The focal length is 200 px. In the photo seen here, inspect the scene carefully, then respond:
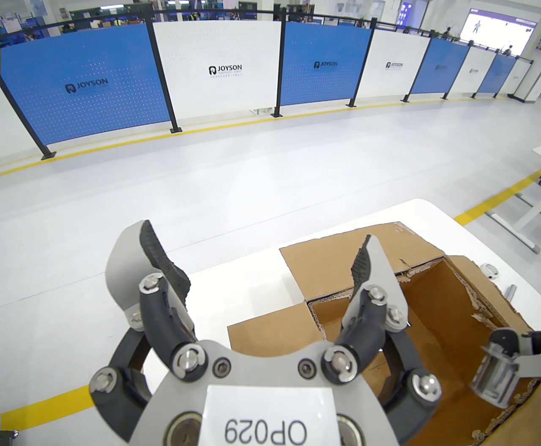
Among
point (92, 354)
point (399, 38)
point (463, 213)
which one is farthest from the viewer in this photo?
point (399, 38)

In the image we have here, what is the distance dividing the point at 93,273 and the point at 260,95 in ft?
8.79

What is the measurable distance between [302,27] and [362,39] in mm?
961

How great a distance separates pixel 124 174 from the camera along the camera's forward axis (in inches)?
73.32

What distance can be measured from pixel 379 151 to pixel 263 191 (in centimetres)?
158.2

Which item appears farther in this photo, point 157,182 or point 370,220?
point 157,182

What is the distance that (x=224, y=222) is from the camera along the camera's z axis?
59.02 inches

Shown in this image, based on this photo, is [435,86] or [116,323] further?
[435,86]

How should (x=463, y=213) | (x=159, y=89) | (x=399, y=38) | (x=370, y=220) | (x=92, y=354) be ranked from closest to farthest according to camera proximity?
(x=370, y=220) < (x=92, y=354) < (x=463, y=213) < (x=159, y=89) < (x=399, y=38)

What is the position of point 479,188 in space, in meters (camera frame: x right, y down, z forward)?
(2.246, -0.408, 1.936)

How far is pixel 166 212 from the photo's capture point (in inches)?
60.98

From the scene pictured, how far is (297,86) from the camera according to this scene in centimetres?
273.5

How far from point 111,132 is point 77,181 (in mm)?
854

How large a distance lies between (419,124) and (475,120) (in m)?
1.58

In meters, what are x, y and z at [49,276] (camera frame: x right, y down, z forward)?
(-1.321, 0.300, 1.164)

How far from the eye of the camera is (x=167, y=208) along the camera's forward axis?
5.163 ft

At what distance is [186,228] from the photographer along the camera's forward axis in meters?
1.45

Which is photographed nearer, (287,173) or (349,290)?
(349,290)

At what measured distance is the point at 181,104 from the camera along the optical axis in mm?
2323

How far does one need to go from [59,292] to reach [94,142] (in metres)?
1.97

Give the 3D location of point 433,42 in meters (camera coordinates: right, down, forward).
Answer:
(2.797, -3.030, 2.939)

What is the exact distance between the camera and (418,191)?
1848 mm

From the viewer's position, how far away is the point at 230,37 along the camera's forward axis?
6.765 feet
